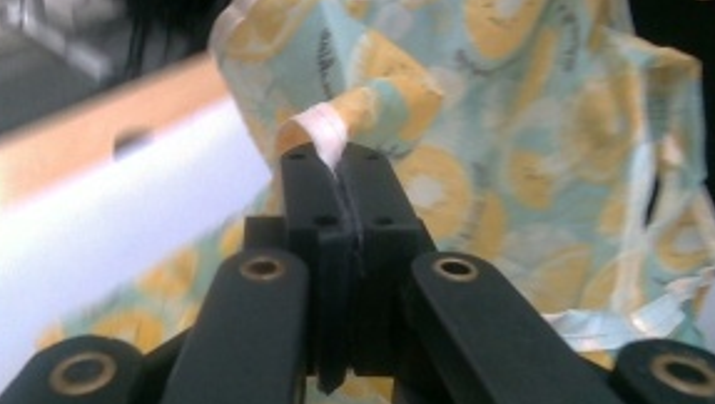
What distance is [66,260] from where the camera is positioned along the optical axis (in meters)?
0.358

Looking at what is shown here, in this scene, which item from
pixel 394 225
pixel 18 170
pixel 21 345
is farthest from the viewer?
pixel 18 170

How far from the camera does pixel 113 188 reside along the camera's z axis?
1.386ft

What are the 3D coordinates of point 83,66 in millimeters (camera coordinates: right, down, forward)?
(-850, -422, 1612)

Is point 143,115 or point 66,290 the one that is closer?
point 66,290

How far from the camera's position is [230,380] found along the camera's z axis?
0.187ft

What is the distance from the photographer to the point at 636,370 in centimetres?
6.5

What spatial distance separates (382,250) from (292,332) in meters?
0.027

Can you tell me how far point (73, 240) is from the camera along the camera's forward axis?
37.2cm

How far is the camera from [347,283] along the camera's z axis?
0.089 meters

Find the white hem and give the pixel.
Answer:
[320, 133]

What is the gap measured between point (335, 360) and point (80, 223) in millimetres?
359

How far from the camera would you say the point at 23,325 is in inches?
12.27

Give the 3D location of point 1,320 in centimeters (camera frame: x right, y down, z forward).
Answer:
(-22.4, 7.4, 31.0)

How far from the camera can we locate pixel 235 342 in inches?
2.48

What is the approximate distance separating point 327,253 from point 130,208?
0.368m

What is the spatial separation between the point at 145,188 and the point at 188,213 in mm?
45

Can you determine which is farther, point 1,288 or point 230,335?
point 1,288
